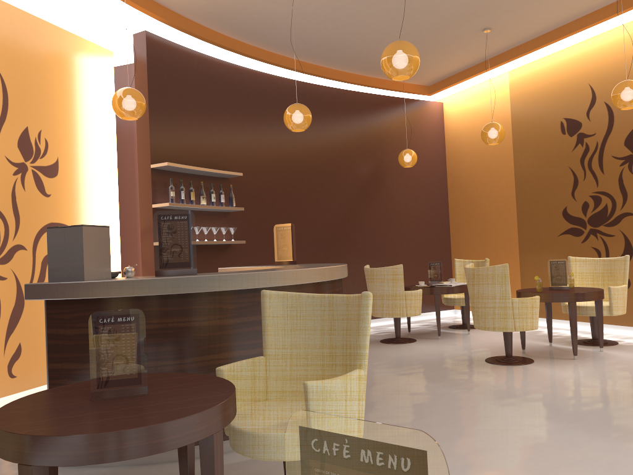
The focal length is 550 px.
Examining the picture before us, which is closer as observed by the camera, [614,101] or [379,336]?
[614,101]

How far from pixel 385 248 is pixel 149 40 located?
479 centimetres

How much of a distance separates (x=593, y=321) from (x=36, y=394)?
606 centimetres

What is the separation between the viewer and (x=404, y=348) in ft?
21.8

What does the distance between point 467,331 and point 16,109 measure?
6.20 metres

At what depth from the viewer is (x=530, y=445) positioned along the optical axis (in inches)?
129

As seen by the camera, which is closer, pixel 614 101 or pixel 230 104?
pixel 614 101

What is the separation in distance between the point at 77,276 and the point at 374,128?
6.54m

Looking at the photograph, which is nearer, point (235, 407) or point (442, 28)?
point (235, 407)

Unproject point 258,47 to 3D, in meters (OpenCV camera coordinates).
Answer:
(-0.78, -2.55, 7.36)

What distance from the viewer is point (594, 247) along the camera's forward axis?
728 centimetres

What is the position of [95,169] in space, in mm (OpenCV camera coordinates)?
(-2568, -787, 6371)

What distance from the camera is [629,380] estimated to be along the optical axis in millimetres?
4662

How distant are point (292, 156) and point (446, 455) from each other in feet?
18.3

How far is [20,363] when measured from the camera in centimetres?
530

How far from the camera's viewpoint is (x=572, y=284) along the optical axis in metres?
6.16

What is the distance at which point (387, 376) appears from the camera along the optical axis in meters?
5.20

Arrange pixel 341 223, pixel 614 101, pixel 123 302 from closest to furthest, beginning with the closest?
pixel 123 302 < pixel 614 101 < pixel 341 223

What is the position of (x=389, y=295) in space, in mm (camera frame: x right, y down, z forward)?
(914, 727, 6898)

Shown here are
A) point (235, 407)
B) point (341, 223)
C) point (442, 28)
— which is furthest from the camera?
point (341, 223)

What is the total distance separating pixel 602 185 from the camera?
7.15 m

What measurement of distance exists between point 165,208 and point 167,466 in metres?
3.60

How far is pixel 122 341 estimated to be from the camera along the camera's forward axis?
7.00 feet
